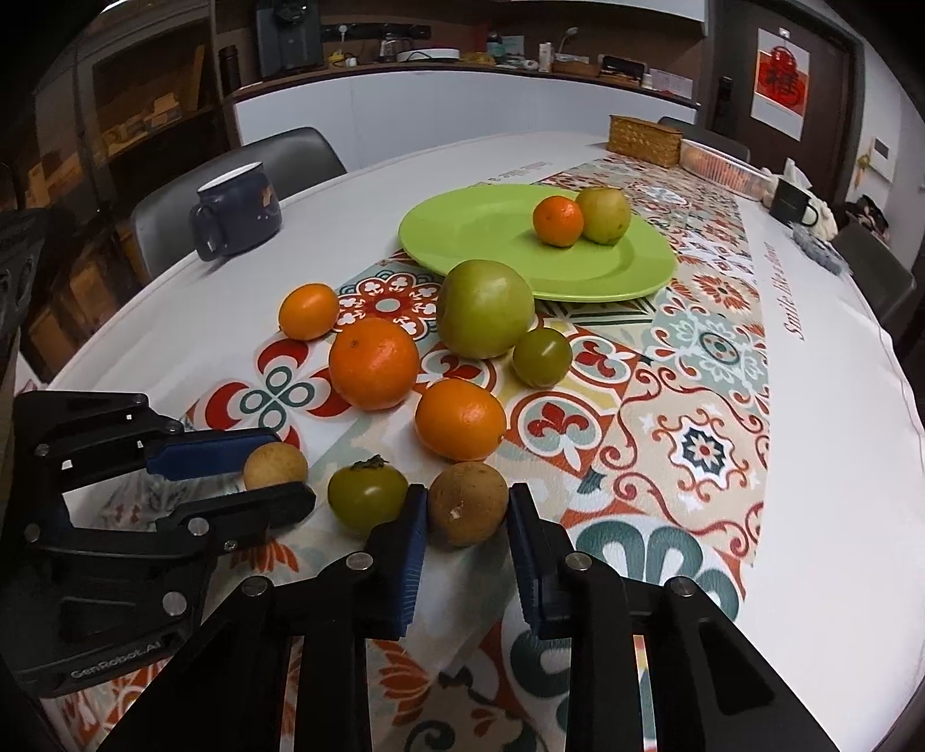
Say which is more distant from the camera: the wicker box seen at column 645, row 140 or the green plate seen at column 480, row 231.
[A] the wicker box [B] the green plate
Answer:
A
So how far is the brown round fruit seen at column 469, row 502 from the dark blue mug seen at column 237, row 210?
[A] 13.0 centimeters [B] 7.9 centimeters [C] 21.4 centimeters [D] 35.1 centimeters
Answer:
D
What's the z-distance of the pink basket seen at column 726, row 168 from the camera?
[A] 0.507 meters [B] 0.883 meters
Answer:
A
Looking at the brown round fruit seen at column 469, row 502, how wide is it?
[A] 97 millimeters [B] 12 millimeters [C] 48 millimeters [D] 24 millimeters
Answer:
D
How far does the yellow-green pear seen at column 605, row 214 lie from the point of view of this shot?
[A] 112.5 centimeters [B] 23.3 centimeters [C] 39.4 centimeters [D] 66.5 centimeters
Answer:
B
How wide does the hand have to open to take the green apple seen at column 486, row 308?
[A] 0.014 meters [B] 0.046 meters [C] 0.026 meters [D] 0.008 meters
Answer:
B
